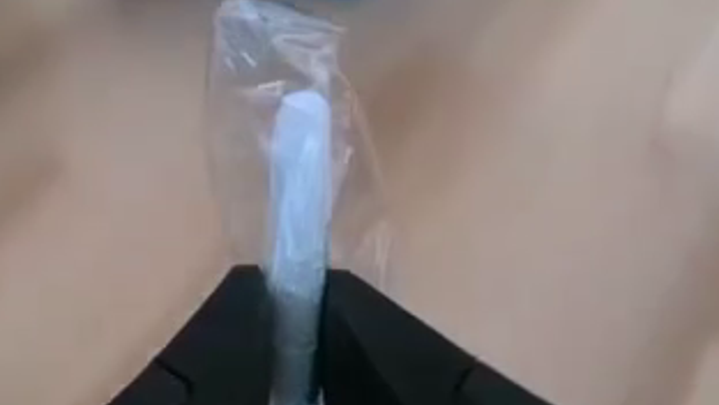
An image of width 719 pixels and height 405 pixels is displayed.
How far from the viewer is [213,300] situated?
0.093 m

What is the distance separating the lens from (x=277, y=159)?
10.6 centimetres

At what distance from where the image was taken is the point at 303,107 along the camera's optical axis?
109mm

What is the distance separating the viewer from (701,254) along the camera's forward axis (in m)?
0.281

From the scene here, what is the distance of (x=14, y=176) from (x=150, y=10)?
3.95 inches

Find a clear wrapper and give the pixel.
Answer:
[277, 104]

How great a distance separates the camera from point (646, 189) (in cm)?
29.5

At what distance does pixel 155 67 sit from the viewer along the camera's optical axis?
295mm

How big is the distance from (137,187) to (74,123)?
0.040 m

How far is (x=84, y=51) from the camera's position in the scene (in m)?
0.295

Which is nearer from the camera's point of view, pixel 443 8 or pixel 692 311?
pixel 692 311

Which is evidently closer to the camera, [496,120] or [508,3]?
[496,120]

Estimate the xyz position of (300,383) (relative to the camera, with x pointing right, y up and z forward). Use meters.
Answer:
(-0.008, -0.023, 0.095)

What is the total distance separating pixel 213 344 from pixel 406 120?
0.226 m

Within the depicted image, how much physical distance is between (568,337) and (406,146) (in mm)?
88

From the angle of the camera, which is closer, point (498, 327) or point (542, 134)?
point (498, 327)

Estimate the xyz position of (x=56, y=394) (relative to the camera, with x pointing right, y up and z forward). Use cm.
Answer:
(-9.2, -5.9, 21.6)

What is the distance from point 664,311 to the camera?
0.266m
